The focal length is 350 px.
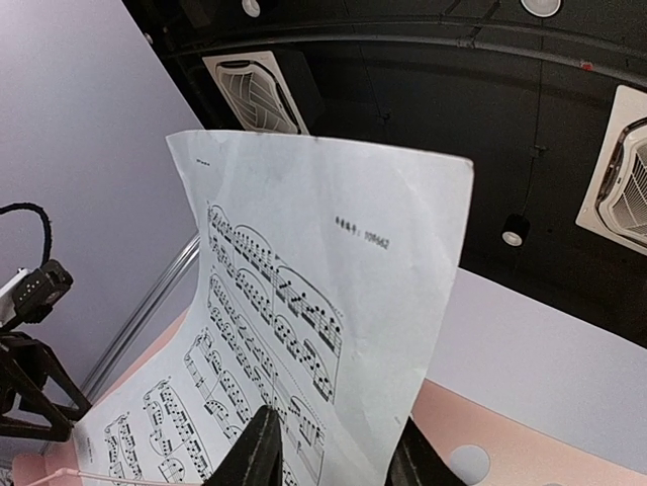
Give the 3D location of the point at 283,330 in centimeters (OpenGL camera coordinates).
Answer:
(-1.5, -3.1, -11.8)

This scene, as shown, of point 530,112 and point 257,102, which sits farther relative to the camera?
point 257,102

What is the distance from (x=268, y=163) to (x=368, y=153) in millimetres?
49

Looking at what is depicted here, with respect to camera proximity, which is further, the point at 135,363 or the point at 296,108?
the point at 296,108

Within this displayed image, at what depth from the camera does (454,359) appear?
18.13 inches

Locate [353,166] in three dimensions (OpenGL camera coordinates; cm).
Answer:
(0.6, 1.6, -7.5)

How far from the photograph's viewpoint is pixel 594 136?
1.805 metres

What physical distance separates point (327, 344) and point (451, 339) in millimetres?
448

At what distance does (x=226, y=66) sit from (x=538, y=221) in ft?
9.658

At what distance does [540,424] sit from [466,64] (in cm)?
232.7

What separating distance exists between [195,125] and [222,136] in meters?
0.643

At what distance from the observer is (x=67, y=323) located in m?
0.585

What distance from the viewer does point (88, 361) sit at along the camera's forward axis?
64.7cm

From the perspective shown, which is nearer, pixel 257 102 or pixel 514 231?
pixel 514 231

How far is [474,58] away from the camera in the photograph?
6.421 ft

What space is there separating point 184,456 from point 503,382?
1.386 feet

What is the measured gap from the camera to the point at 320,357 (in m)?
0.096

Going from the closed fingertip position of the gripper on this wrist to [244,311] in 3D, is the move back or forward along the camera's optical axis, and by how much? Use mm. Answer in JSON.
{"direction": "forward", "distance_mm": 60}

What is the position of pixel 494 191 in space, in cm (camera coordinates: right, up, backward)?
(148.1, 42.6, -274.6)

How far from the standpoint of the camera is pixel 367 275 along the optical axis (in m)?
0.075

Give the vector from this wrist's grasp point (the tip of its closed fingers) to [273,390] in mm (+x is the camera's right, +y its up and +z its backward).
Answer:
(-23, -9, -38)

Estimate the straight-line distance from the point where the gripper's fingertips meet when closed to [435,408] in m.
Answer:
0.075

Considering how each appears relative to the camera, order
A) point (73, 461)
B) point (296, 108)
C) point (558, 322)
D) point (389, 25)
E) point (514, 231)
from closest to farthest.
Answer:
point (73, 461)
point (558, 322)
point (389, 25)
point (514, 231)
point (296, 108)

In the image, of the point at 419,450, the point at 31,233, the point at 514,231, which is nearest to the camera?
the point at 419,450

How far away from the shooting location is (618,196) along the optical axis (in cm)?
132.4

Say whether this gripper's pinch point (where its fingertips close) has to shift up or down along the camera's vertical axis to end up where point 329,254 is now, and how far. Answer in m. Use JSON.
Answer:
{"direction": "up", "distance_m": 0.049}

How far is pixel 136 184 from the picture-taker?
638 mm
